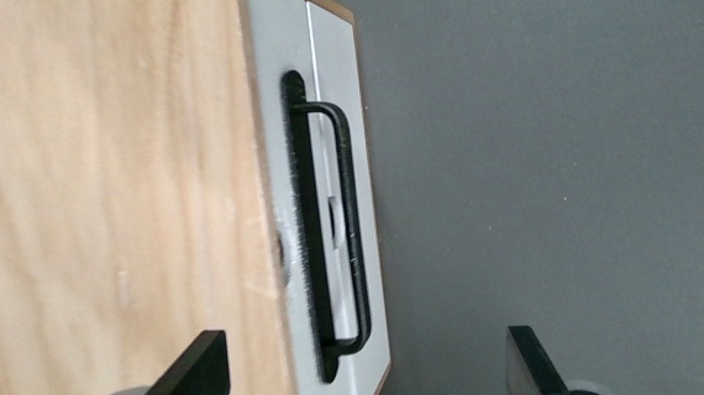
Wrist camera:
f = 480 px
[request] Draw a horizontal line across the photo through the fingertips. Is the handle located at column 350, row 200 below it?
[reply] no
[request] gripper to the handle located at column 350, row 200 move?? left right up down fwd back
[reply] 21 millimeters left; 36 millimeters up; 141 millimeters forward
